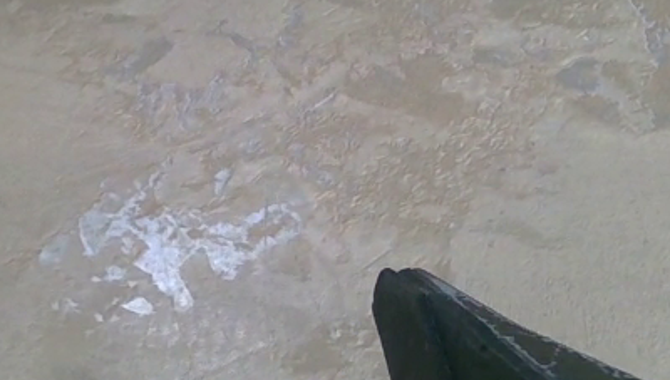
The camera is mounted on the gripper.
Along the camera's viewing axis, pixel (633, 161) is 23 cm out.
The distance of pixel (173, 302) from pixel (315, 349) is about 4 cm.
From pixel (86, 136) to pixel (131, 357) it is 8 cm.
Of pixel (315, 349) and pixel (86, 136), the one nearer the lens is pixel (315, 349).
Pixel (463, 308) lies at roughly 13 cm from the camera.
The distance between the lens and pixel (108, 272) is 20 cm.
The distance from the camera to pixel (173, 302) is 20 cm.
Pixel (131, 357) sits 19 cm from the camera.
